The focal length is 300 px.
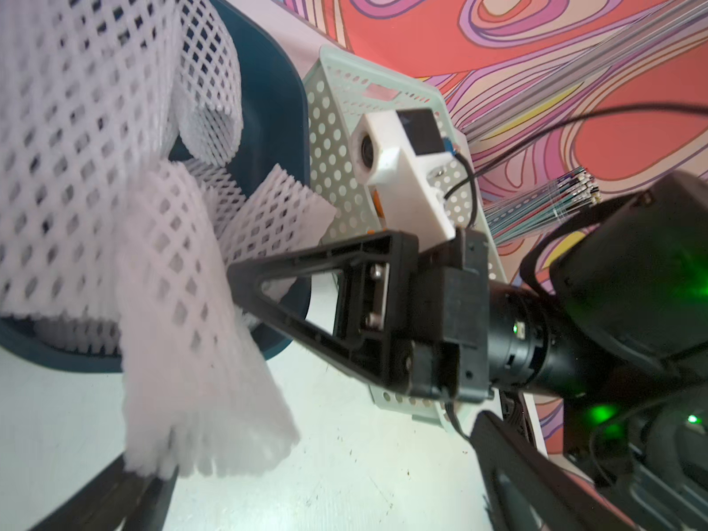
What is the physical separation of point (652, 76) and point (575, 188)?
25.5 centimetres

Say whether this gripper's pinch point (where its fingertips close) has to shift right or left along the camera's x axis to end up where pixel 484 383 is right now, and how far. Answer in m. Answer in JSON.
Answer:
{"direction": "right", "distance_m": 0.057}

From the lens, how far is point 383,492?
29.7 centimetres

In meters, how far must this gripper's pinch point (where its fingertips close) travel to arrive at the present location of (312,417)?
0.182

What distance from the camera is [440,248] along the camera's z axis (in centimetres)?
13.9

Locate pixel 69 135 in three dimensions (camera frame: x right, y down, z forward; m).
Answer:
(-0.103, -0.044, 0.098)

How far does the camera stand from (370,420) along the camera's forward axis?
1.003ft

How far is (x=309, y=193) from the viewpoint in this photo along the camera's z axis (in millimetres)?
184

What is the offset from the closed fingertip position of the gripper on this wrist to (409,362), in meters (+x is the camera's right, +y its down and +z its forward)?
(0.030, -0.013, 0.027)

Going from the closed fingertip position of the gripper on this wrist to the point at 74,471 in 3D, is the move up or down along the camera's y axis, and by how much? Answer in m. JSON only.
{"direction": "down", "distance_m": 0.054}

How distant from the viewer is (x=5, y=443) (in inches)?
5.17

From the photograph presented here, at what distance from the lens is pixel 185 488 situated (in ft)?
0.593

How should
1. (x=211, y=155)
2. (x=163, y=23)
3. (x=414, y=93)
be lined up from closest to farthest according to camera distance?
(x=163, y=23) → (x=211, y=155) → (x=414, y=93)

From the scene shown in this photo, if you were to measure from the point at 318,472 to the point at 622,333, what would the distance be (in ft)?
0.749

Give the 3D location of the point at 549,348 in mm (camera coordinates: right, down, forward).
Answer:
(97, 39, 159)

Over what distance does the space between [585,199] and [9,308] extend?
64.9 centimetres

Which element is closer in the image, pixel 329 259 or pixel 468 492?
pixel 329 259

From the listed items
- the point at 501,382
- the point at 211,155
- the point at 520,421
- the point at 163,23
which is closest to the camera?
the point at 163,23

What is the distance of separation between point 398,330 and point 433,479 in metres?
0.309

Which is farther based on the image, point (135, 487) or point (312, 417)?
point (312, 417)

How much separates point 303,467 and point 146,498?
19.1 cm

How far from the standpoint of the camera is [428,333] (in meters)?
0.124

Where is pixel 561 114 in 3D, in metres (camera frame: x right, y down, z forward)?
(0.427, -0.294, 0.654)

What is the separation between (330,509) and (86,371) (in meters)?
0.223

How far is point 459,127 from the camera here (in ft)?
2.502

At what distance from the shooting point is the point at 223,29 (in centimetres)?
19.9
